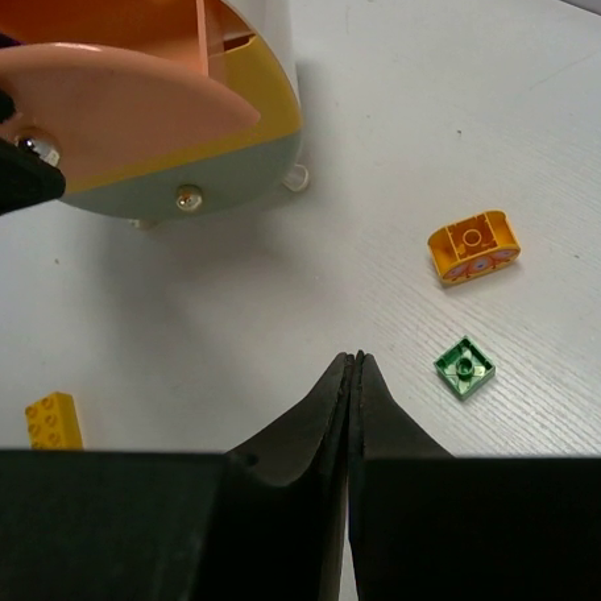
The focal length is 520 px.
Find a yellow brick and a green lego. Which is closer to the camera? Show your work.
Yellow brick: at (53, 423), depth ≈ 42.6 cm
Green lego: at (463, 367), depth ≈ 37.8 cm
Depths: 37.8 < 42.6
Answer: green lego
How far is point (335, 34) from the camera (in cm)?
52.7
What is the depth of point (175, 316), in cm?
45.8
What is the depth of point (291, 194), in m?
0.47
